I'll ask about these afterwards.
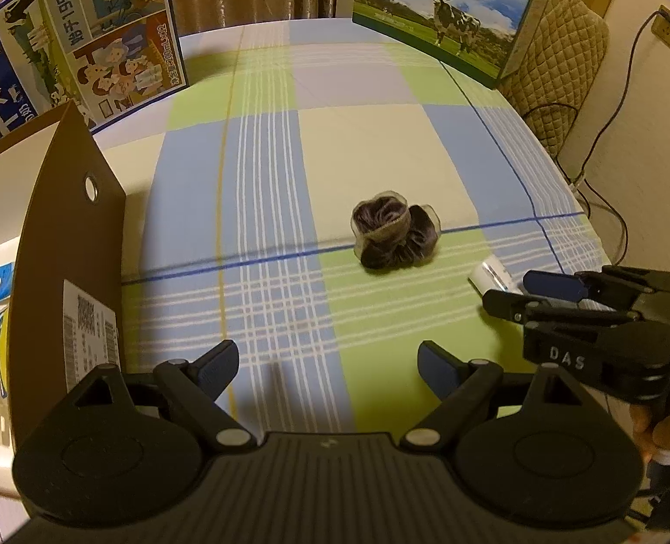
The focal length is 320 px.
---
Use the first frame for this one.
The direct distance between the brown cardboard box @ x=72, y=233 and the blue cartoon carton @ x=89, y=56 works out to 232 mm.
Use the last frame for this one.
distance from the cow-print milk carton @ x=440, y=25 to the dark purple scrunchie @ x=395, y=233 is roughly 378 mm
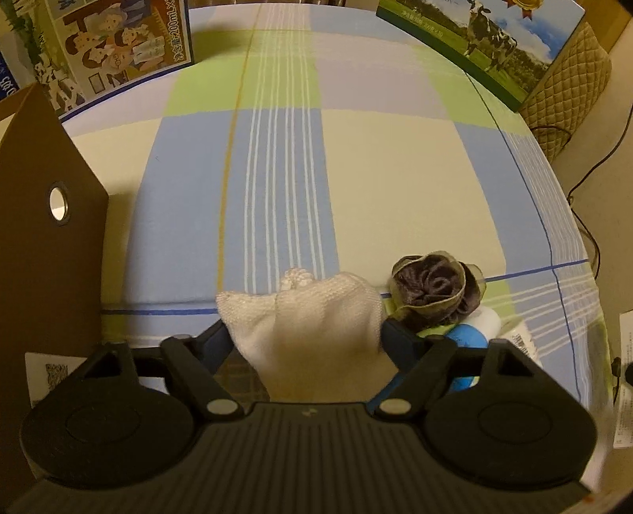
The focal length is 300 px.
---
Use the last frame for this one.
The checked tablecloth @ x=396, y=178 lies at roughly 226 mm from the camera.
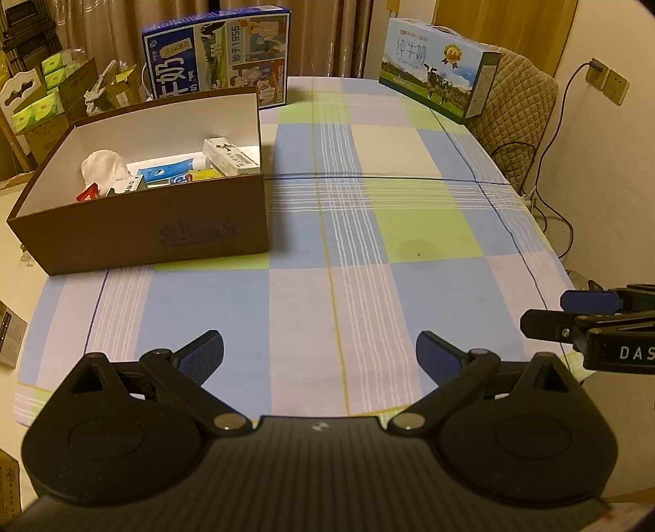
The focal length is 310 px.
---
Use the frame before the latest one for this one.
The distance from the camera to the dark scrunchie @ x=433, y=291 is 149 mm.
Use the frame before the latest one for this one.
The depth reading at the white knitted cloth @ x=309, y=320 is 124 mm.
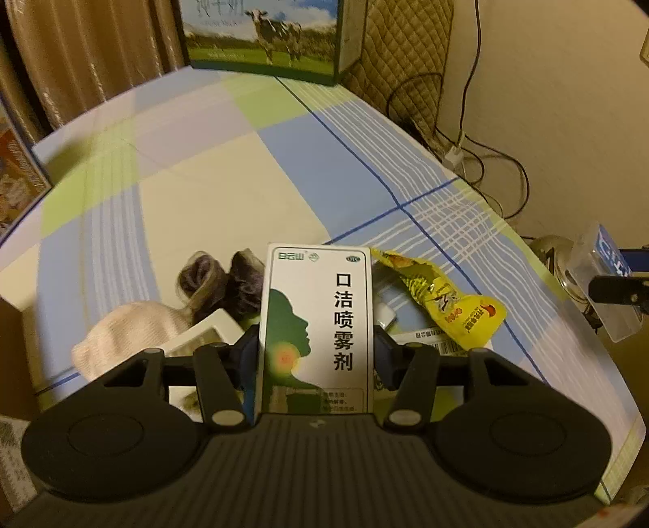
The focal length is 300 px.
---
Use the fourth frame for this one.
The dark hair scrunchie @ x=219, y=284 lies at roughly 175 mm from the camera.
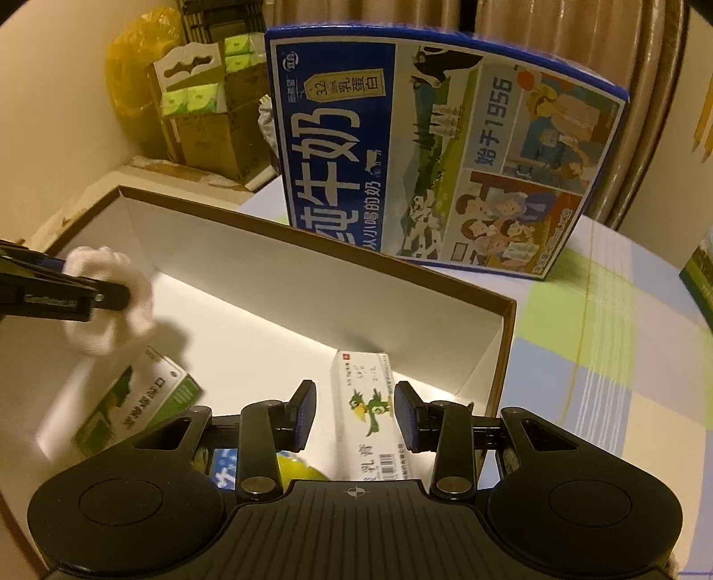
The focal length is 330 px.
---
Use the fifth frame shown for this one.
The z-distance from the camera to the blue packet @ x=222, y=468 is 176 mm.
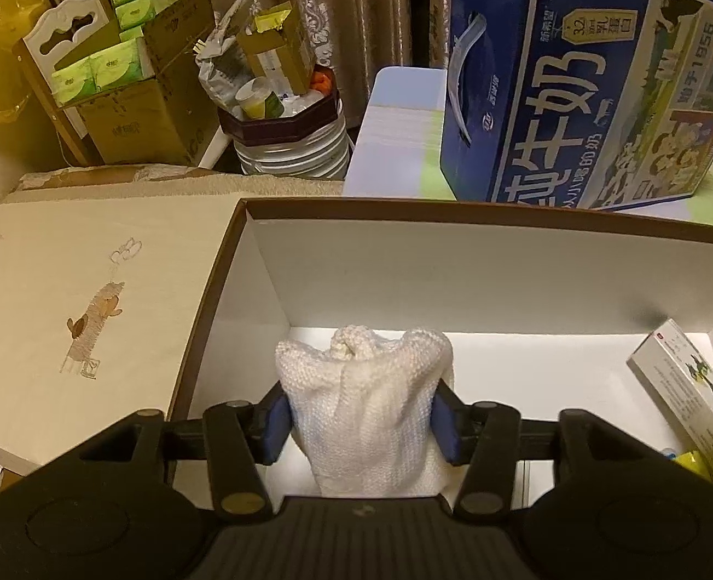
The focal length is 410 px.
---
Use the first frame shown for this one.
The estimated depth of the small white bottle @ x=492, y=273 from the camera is 218 mm.
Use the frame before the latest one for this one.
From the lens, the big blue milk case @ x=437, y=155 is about 239 mm away.
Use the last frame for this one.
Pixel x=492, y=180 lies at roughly 263 mm from the camera.
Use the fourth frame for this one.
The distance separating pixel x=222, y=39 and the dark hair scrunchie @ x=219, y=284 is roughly 413 mm.
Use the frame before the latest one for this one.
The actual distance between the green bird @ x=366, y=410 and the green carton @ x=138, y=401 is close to 169 mm.
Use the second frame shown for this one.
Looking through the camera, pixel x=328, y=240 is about 198 mm away.
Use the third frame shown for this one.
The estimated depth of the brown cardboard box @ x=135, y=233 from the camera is 297 mm.
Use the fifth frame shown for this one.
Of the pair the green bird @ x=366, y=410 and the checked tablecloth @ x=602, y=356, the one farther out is the checked tablecloth.
